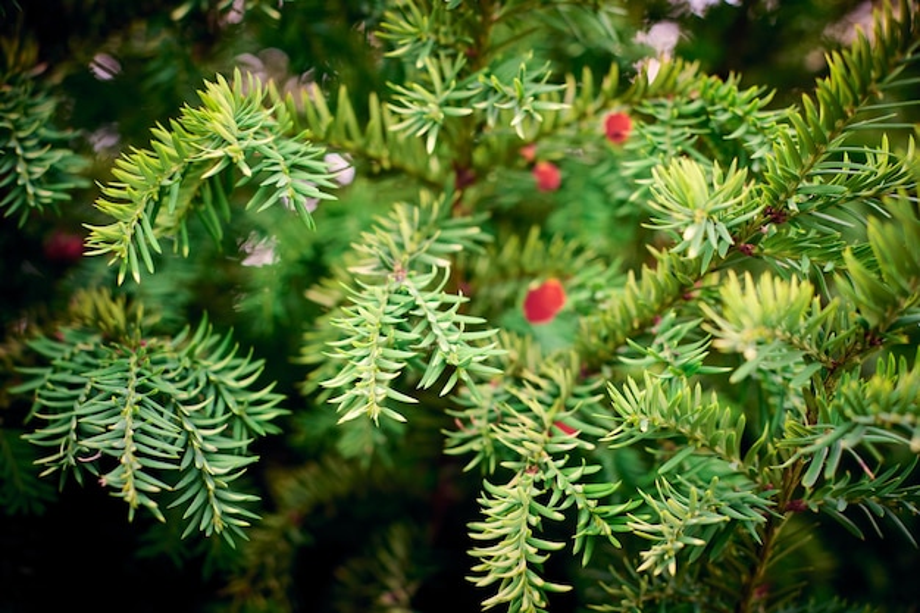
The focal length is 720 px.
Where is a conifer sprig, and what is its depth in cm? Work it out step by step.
Position in the image: (153, 419)
Edge pixels: (24, 369), (253, 460)
Span in the image = √((253 − 24)² + (460 − 369)²) = 246 px
Actual span ≈ 10.0 cm
Depth = focal length × actual span / span in the image = 720 × 10.0 / 246 = 29.3 cm
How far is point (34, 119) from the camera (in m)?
0.340
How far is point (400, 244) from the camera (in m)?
0.319
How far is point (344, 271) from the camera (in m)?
0.361
